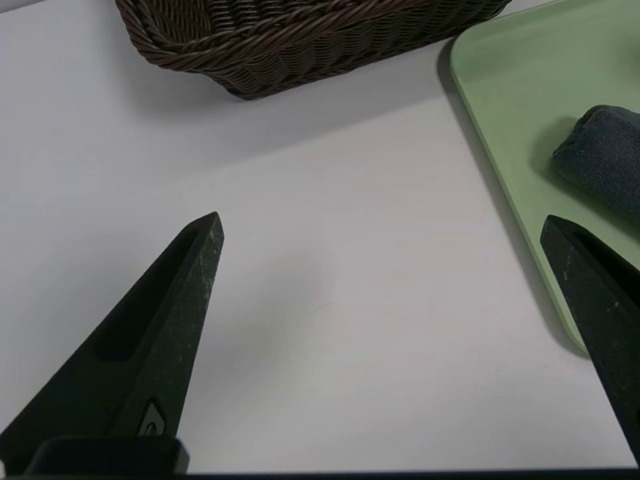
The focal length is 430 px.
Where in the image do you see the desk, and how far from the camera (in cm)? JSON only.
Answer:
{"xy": [324, 373], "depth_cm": 28.7}

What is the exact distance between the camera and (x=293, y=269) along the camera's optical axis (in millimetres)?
310

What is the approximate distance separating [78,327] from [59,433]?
29.2cm

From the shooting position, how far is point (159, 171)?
1.141 feet

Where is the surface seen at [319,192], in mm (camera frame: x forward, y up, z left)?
(325, 36, 0)

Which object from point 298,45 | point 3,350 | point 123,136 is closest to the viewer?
point 298,45

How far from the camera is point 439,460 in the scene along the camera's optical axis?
0.861 feet

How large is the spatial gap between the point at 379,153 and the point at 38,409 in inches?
11.37

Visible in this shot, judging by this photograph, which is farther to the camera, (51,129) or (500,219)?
(51,129)

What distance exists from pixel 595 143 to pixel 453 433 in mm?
206

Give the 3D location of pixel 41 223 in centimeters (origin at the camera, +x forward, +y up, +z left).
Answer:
(34.8, 1.3, 21.7)

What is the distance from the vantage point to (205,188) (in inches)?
13.31

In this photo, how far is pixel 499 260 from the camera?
0.958ft

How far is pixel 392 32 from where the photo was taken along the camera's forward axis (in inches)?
11.90

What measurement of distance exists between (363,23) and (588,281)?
21.6 cm

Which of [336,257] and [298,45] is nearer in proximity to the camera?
[298,45]

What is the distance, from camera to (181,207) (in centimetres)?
33.6

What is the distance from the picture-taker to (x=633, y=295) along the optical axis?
0.088 metres
